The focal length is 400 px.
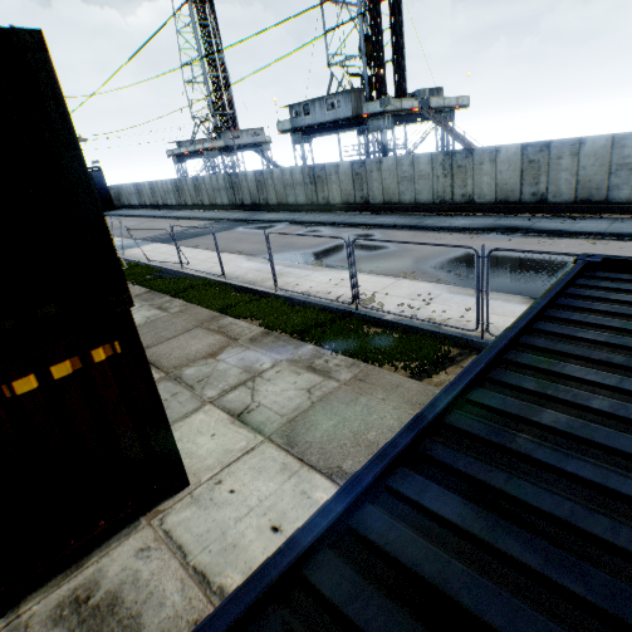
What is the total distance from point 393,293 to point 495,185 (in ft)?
39.7

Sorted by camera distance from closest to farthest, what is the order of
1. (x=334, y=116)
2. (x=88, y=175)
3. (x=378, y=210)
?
(x=88, y=175) < (x=378, y=210) < (x=334, y=116)

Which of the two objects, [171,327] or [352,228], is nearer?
[171,327]

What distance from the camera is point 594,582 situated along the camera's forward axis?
1516mm

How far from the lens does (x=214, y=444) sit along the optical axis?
283 inches

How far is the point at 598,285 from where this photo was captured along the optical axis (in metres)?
3.93

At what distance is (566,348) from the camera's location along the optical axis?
299 cm

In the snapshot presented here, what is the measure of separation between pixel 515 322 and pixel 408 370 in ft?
18.1

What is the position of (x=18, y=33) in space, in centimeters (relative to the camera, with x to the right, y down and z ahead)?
(-289, -275, 392)

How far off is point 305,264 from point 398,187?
11.0m

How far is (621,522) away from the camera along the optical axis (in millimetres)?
1709

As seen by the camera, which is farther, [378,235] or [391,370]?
[378,235]

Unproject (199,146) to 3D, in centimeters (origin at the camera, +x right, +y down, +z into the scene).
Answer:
(-1571, -2292, 5408)

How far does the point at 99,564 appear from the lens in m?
5.35

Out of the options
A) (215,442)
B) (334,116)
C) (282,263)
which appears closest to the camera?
(215,442)

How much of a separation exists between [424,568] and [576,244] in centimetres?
1682

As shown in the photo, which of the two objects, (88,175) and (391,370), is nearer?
(88,175)

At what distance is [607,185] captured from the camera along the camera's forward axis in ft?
55.8

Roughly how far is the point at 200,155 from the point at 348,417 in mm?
59192

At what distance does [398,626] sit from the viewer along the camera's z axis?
1498mm

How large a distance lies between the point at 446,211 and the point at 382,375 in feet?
56.8

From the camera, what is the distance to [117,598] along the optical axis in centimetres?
490

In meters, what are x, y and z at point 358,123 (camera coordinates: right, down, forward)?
(3.56, -16.04, 32.88)
